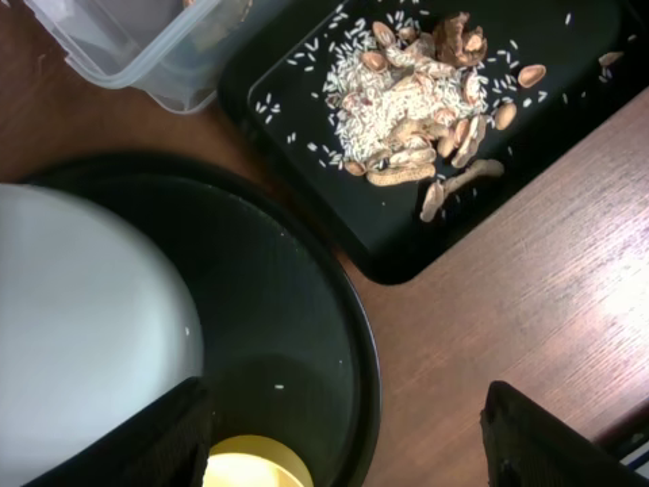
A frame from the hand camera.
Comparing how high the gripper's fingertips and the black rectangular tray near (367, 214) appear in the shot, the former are lower.
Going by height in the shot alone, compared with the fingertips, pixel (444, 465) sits lower.
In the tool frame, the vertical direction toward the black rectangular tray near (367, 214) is down.
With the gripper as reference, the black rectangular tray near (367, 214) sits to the right.
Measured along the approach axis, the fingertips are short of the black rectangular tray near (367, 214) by 9in.
